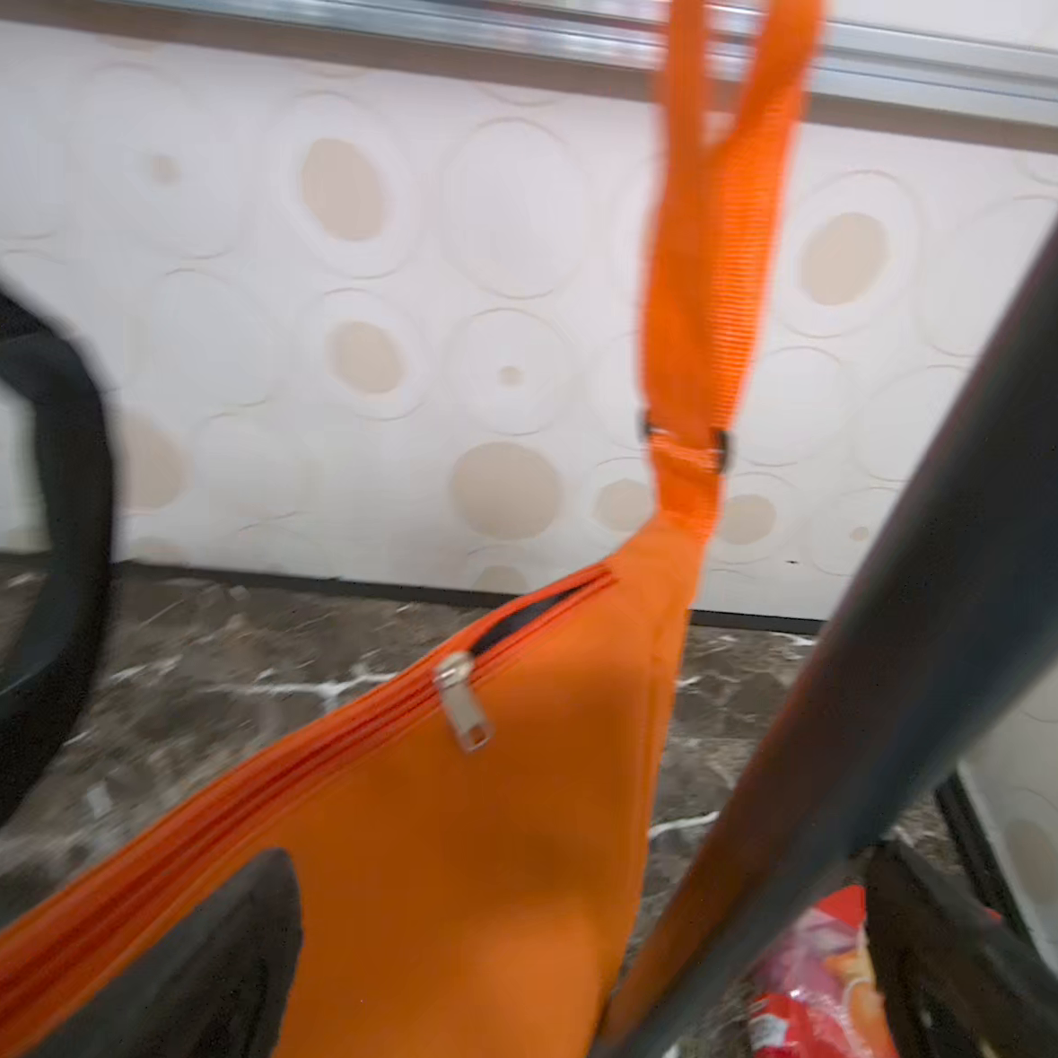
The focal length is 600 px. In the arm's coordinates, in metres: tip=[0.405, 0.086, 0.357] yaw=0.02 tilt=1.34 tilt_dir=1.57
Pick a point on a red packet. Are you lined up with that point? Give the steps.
Red packet: at (821, 988)
Where the gripper would land if lowered straight down: below the image
Offset right in the image ≈ 0.167 m
Offset up in the image ≈ 0.071 m
Image right, in the arm's axes = (cos(yaw), sin(yaw)) = (cos(0.02), sin(0.02)) = (1.000, 0.020)
Image up, in the arm's axes = (-sin(yaw), cos(yaw)) = (-0.020, 1.000)
Move = offset right · image right + offset up · image up = 0.167 · (1.000, 0.020) + 0.071 · (-0.020, 1.000) = (0.166, 0.074) m
Target = tip + move = (0.405, 0.086) + (0.166, 0.074) = (0.571, 0.160) m
Length of the move = √(0.166² + 0.074²) = 0.182 m
Lined up (within 0.02 m)? 0.182 ≥ 0.02, so no
